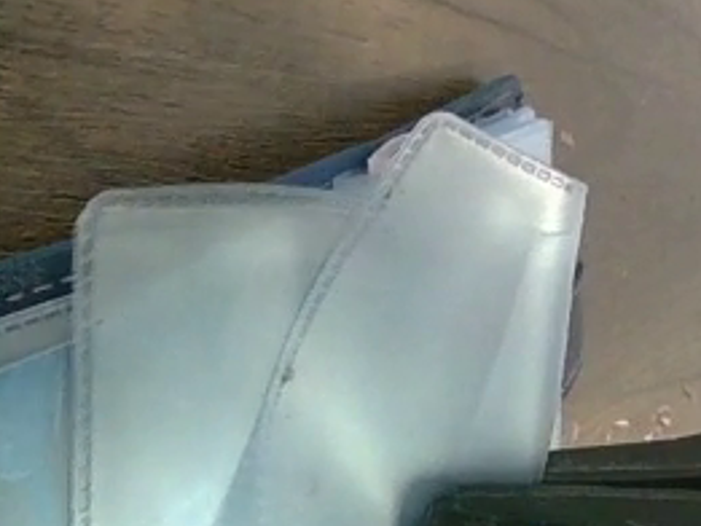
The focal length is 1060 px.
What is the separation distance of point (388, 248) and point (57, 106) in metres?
0.039

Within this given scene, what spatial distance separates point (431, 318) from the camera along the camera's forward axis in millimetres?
125

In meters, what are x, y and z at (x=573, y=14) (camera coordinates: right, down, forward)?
(0.052, -0.058, 0.242)

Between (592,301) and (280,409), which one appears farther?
(592,301)

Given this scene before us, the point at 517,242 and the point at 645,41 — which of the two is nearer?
the point at 517,242

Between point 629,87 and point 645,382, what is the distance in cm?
9.1

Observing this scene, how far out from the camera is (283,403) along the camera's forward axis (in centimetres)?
12.3

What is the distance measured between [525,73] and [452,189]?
0.108m

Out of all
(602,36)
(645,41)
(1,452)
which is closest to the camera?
(1,452)

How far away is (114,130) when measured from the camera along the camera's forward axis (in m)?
0.121

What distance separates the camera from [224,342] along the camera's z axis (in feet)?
0.382

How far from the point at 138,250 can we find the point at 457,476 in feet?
0.176

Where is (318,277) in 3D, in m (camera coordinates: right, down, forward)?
(-0.004, 0.002, 0.121)

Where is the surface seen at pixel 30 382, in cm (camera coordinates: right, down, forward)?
(-3.0, 1.1, 10.1)

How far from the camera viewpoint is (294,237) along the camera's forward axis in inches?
4.66

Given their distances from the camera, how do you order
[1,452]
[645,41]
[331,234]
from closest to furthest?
[1,452]
[331,234]
[645,41]

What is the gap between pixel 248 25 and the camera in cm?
14.0

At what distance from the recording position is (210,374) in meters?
0.116

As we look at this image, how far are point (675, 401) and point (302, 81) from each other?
24.0 centimetres

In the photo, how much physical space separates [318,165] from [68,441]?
0.201ft

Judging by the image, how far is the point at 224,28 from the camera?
0.136 meters

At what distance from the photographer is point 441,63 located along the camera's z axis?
18.7 centimetres
